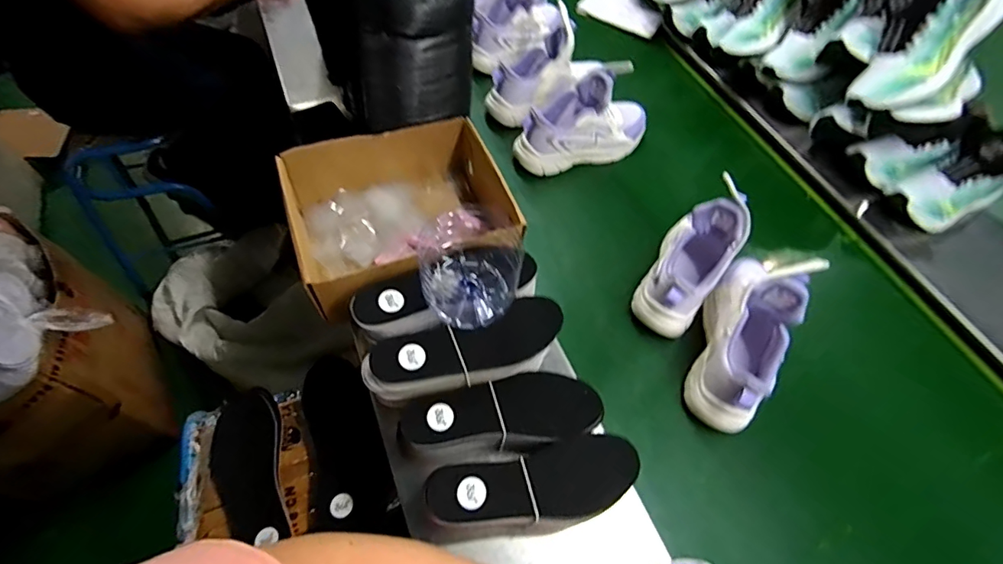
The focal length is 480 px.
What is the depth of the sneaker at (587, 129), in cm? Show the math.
Edges: (527, 171), (635, 102)
Physical span parallel to the image plane ≈ 21.4 cm
Apparent span = √((635 − 527)² + (171 − 102)²) = 128 px
Distance = focal length × physical span / apparent span = 480 × 21.4 / 128 = 80.2 cm
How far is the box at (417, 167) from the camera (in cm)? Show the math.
Edges: (297, 264), (498, 167)
Physical span parallel to the image plane ≈ 30.4 cm
Apparent span = √((498 − 297)² + (264 − 167)²) = 223 px
Distance = focal length × physical span / apparent span = 480 × 30.4 / 223 = 65.4 cm
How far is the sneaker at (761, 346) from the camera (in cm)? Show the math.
Edges: (806, 259), (728, 434)
Physical span parallel to the image plane ≈ 23.9 cm
Apparent span = √((806 − 728)² + (434 − 259)²) = 192 px
Distance = focal length × physical span / apparent span = 480 × 23.9 / 192 = 59.8 cm
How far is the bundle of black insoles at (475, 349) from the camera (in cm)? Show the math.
Edges: (363, 378), (563, 324)
Physical span parallel to the image plane ≈ 22.7 cm
Apparent span = √((563 − 363)² + (378 − 324)²) = 207 px
Distance = focal length × physical span / apparent span = 480 × 22.7 / 207 = 52.6 cm
